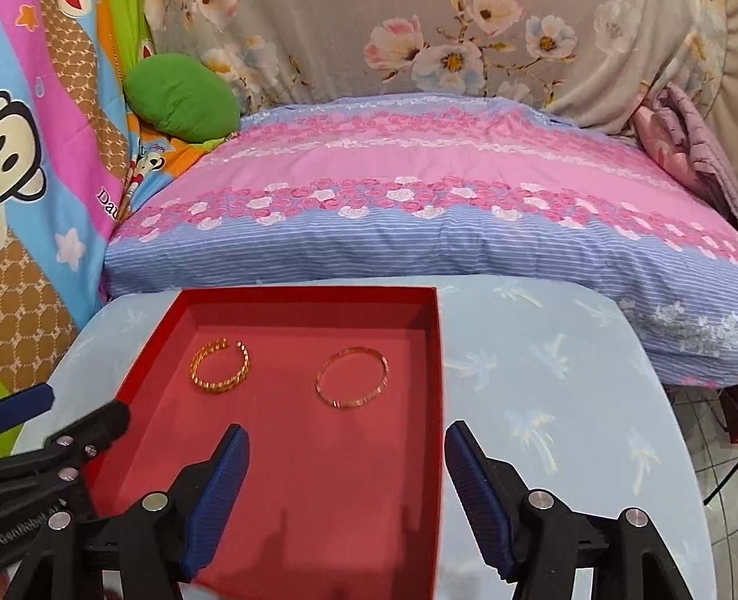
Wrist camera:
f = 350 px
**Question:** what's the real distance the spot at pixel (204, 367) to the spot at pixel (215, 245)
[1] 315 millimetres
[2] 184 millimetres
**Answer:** 2

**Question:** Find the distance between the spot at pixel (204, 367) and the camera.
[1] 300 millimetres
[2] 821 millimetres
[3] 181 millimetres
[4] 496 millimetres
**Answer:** 1

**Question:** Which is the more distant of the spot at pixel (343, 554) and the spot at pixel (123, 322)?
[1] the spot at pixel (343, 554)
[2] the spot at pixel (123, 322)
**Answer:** 2

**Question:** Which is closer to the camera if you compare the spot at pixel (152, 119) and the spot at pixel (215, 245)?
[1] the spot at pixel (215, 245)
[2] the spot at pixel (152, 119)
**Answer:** 1

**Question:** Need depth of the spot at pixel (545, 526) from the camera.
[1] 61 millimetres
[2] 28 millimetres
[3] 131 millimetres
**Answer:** 1

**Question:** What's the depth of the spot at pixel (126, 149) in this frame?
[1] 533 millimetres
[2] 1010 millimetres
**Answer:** 1

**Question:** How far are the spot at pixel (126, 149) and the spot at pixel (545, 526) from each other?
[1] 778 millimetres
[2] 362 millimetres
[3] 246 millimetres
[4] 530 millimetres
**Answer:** 1

